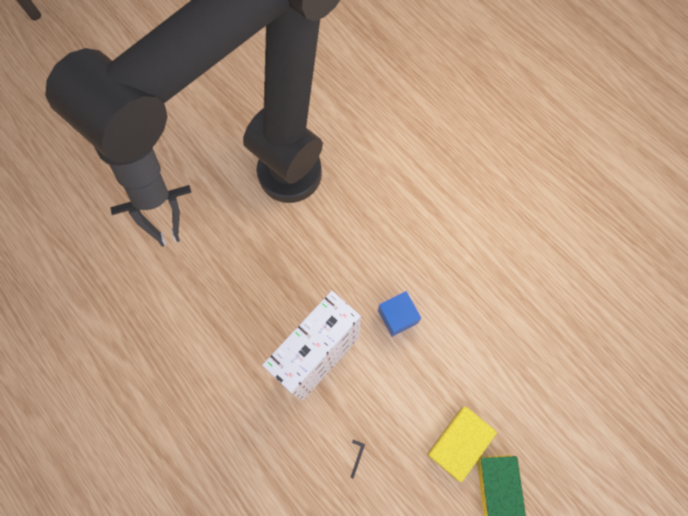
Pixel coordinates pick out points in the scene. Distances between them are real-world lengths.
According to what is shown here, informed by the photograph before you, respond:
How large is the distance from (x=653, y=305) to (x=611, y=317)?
0.296 feet

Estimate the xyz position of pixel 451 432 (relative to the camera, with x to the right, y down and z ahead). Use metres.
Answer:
(0.194, 0.316, 0.987)

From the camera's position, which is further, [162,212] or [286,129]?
[162,212]

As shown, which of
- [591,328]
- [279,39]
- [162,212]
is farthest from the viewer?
[162,212]

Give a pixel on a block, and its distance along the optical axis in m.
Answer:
(399, 313), 1.027 m

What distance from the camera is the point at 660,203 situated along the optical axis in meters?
1.151

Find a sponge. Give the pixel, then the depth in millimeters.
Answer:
(462, 444), 980 millimeters

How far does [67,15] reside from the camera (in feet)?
4.331

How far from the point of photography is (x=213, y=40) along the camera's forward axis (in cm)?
70.7

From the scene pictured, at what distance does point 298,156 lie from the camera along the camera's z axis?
39.74 inches

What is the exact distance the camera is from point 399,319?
1023mm

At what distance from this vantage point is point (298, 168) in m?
1.047

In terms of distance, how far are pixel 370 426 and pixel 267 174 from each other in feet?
1.801

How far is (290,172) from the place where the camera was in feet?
3.363

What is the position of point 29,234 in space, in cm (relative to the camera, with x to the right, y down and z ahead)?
(-66.4, -5.0, 114.9)

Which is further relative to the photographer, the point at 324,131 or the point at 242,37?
the point at 324,131

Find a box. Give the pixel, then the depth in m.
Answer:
[315,346], 0.851 m

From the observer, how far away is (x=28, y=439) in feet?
3.361

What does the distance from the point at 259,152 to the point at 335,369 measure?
0.441m

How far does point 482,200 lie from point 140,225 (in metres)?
0.685
